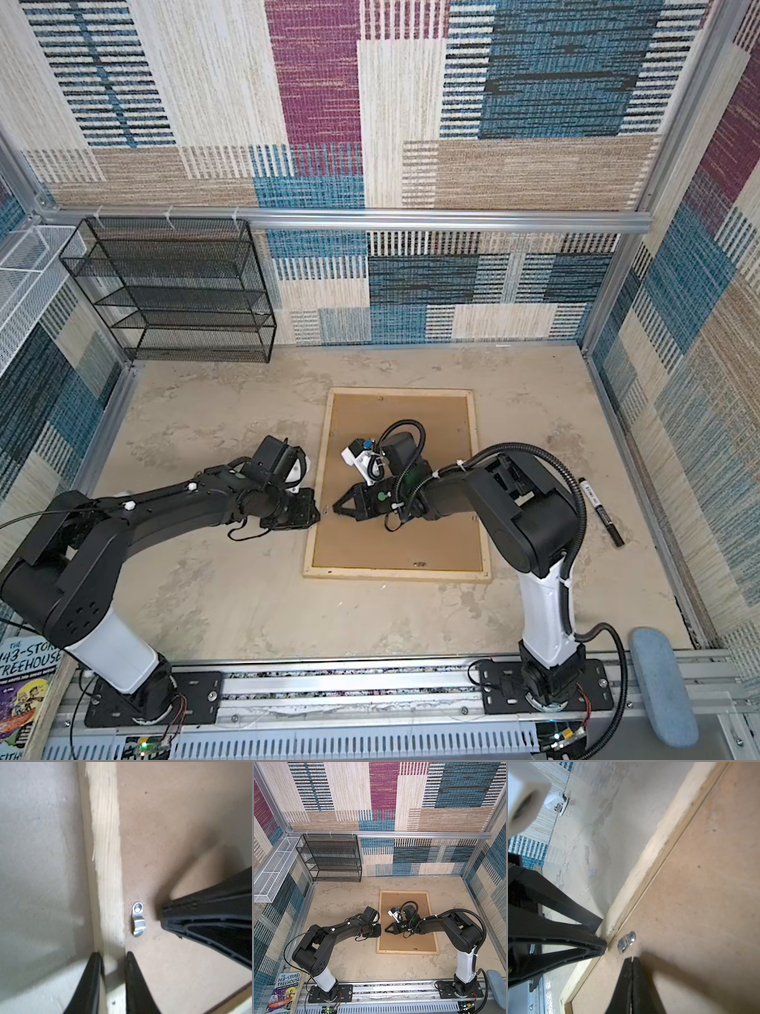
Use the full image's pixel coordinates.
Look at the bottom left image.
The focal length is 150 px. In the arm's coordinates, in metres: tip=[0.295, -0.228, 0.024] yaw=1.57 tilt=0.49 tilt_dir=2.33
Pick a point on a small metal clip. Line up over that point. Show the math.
Small metal clip: pixel (138, 918)
Going straight down, the gripper lands at: (104, 949)
Offset right in the image ≈ 0.025 m
Offset up in the image ≈ 0.018 m
Image right, in the arm's axes = (cos(yaw), sin(yaw)) = (cos(1.57), sin(1.57)) = (0.001, 1.000)
Image up, in the arm's axes = (-sin(yaw), cos(yaw)) = (-1.000, 0.001)
Move = offset right × image right + offset up × image up = 0.025 × (0.001, 1.000) + 0.018 × (-1.000, 0.001) = (-0.018, 0.025) m
Goal = tip + move = (0.295, -0.228) + (-0.018, 0.025) = (0.277, -0.203) m
Length of the move = √((-0.018)² + 0.025²) = 0.031 m
Lined up to begin with (within 0.02 m)? 0.031 ≥ 0.02, so no
